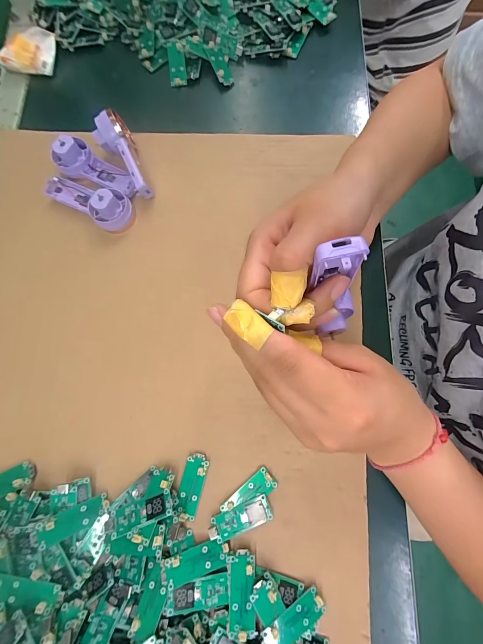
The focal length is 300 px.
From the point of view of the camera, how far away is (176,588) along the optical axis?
224mm

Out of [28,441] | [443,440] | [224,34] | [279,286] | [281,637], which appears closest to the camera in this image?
[279,286]

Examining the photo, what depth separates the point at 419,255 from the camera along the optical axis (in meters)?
0.309

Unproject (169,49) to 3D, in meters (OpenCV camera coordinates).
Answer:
(-0.083, -0.320, 0.349)

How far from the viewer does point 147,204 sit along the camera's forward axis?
314mm

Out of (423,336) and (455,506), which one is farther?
(423,336)

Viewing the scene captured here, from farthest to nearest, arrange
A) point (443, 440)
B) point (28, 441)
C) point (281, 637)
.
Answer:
point (28, 441)
point (281, 637)
point (443, 440)

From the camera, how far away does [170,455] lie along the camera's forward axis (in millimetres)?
260

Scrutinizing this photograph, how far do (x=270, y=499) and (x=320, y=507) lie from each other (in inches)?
1.62

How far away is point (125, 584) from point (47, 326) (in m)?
0.230

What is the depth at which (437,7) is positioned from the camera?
18.84 inches

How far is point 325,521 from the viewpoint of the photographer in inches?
9.38

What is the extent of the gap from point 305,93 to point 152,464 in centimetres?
42.7

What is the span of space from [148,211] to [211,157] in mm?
90

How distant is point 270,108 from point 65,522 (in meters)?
0.448

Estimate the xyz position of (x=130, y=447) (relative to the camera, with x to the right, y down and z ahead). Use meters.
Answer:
(-0.095, 0.109, 0.267)

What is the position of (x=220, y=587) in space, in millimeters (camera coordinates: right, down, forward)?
(-14, 201, 227)

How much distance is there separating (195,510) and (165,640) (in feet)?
0.252

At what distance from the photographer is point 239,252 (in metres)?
0.292

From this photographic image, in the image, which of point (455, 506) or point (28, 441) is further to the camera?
point (28, 441)

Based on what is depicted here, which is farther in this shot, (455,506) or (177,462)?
(177,462)

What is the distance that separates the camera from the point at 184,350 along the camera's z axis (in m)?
0.277

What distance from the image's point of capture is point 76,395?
11.13 inches
